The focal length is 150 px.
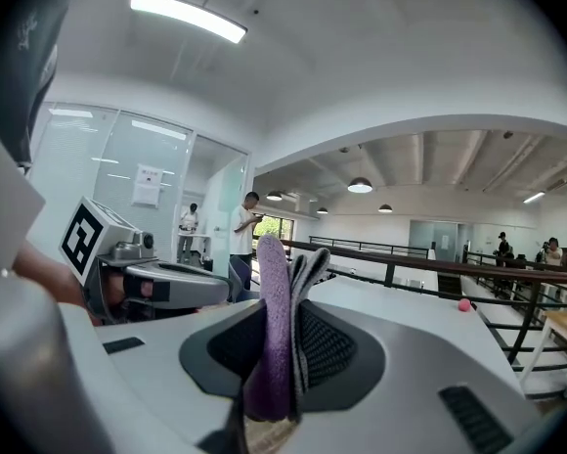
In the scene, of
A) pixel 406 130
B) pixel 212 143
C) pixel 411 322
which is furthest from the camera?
pixel 212 143

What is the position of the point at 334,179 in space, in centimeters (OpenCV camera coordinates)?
(214.0, -199.1, 580.9)

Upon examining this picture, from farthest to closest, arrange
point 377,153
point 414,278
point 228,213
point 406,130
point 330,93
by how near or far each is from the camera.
point 414,278
point 377,153
point 228,213
point 330,93
point 406,130

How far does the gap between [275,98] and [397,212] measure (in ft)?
19.825

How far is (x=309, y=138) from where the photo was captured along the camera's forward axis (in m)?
1.741

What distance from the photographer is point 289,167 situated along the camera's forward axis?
5.385m

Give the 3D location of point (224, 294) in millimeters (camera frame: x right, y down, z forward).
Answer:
(-62, 69, 140)

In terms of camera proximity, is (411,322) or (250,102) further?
(250,102)

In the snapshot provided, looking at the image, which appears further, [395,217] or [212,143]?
[395,217]

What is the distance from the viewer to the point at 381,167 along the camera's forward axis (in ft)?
14.291

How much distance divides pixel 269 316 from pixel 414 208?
278.30 inches

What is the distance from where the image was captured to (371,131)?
118.8 centimetres

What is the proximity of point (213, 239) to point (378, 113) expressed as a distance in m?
3.623

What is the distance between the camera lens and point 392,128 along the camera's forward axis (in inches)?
41.39

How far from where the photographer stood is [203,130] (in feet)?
6.119

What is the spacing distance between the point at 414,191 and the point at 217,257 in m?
7.246

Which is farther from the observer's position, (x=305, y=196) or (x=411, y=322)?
(x=305, y=196)

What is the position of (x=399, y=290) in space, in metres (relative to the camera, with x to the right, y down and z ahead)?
(0.848, 0.464, 0.862)

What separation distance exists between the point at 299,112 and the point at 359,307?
8.500 feet

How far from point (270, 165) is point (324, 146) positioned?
3.449 feet

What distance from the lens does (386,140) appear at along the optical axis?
307.6cm

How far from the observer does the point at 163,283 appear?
0.107 meters

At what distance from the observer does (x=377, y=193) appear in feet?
18.994
